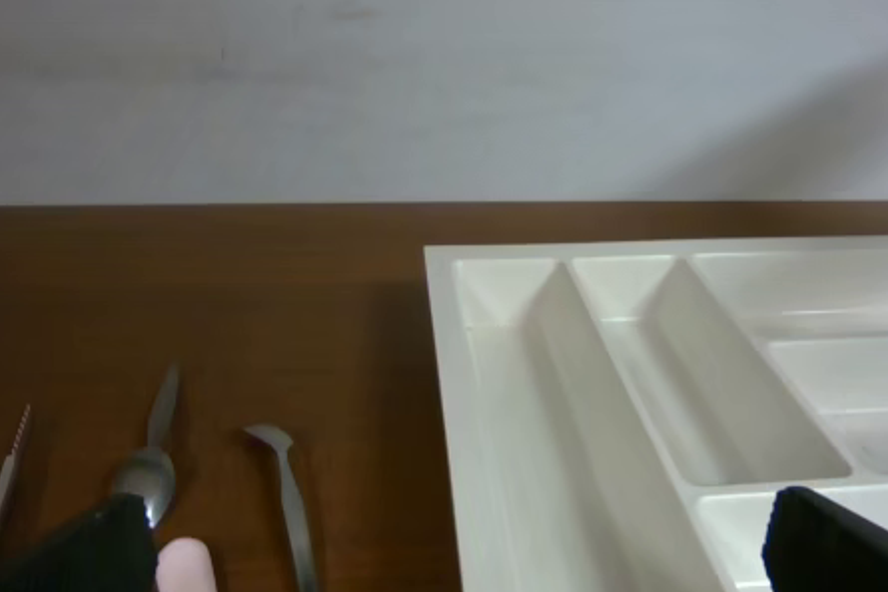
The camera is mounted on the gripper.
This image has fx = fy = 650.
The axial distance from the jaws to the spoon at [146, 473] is 16.7 cm.
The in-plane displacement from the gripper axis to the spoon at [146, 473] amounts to 15.2 cm to the left and 13.9 cm down.
